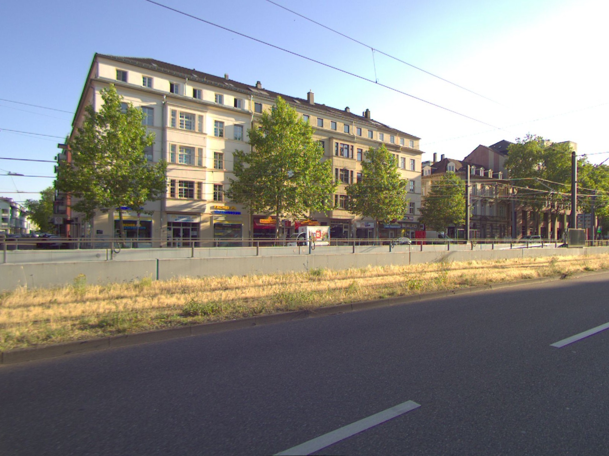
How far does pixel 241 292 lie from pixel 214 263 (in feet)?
10.1

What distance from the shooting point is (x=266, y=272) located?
1108 cm

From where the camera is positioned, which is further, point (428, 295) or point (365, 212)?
point (365, 212)

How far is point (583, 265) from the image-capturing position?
48.2ft

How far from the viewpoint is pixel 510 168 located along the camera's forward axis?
236 feet

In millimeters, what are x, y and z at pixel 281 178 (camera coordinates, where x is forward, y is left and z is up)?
(37484, 2324, 4745)

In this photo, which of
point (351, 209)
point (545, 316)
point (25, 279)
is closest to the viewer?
point (545, 316)

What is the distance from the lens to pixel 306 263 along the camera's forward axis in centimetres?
1232

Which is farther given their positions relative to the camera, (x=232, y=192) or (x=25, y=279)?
(x=232, y=192)

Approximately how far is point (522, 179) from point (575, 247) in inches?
2074

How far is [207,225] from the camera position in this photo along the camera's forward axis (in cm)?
4066

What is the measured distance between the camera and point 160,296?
7406 millimetres

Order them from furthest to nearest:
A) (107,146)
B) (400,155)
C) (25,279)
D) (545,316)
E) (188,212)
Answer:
(400,155) → (188,212) → (107,146) → (25,279) → (545,316)

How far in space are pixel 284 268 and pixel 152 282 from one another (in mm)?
4218

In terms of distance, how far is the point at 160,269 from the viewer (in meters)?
9.59

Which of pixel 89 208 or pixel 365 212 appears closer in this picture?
pixel 89 208

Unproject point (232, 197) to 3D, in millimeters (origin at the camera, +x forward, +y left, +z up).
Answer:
(35914, 6889, 2863)

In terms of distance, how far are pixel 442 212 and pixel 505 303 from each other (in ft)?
174

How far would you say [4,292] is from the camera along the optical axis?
24.1 ft

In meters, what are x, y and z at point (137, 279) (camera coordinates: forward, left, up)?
(8.57, 3.79, -1.14)

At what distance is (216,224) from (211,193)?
6.21 meters

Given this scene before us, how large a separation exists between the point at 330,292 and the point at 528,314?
3.59 metres

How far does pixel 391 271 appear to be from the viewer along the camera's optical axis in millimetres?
12713
